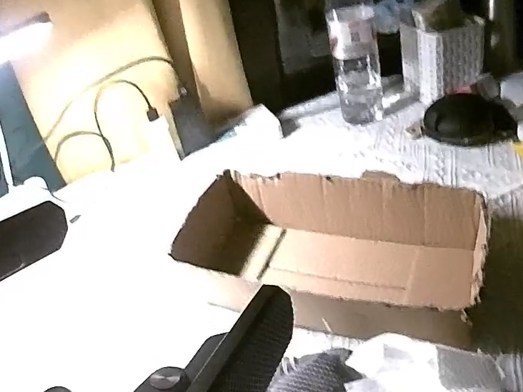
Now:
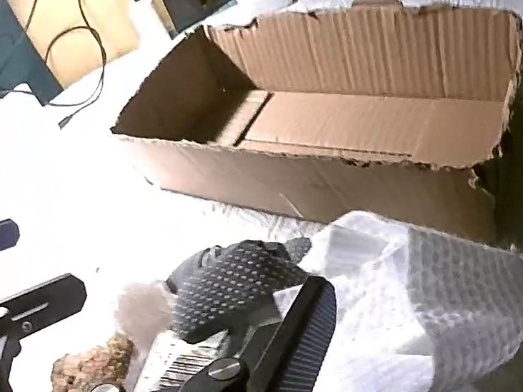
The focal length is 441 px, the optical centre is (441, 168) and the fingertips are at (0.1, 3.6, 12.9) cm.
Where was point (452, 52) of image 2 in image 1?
[433, 216]
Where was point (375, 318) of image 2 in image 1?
out of view
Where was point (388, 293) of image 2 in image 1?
[425, 381]
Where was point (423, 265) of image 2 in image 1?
[445, 367]
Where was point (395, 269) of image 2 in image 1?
[430, 369]
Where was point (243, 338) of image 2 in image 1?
out of view
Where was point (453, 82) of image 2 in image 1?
[432, 235]
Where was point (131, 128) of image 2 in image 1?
[181, 253]
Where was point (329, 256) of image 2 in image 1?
[383, 363]
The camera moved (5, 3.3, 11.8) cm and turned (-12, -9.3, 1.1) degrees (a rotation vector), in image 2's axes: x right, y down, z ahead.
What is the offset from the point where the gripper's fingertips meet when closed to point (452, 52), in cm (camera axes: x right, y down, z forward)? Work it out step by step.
Match in image 1: (433, 216)
Lens distortion: small
Corrected for the turn = (433, 216) rotated by (12, 9.3, -1.1) degrees = (505, 123)
Disparity in y = 123 - 52 = 71 px
Pixels from centre = 123 - 168 = -45 px
Depth = (focal length × move down - pixels from centre × move ahead) / disparity = (441 × 3.3 - (-45) × 11.8) / 71 = (1455.3 - (-531)) / 71 = 1986.3 / 71 = 28.0 cm
Right of the camera = (x - centre x) × depth / focal length = (452 - 441) × 28.0 / 441 = 0.7 cm
Down from the camera = (y - centre y) × depth / focal length = (52 - 168) × 28.0 / 441 = -7.4 cm
From the fingertips = (right, down, depth) - fingertips = (0.7, -7.4, 28.0) - (0.1, 3.6, 12.9) = (0.6, -11.0, 15.1) cm
If I closed now, would that point be between the fingertips? no
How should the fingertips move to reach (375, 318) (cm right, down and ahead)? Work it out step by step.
Match in image 1: out of view, so can't triangulate
Estimated depth ≈ 13.9 cm
Right of the camera ≈ -2.2 cm
Down from the camera ≈ 5.0 cm
From the fingertips = (right, down, depth) - fingertips = (-2.2, 5.0, 13.9) - (0.1, 3.6, 12.9) = (-2.3, 1.4, 1.0) cm
If I closed now, would that point be between the fingertips? maybe
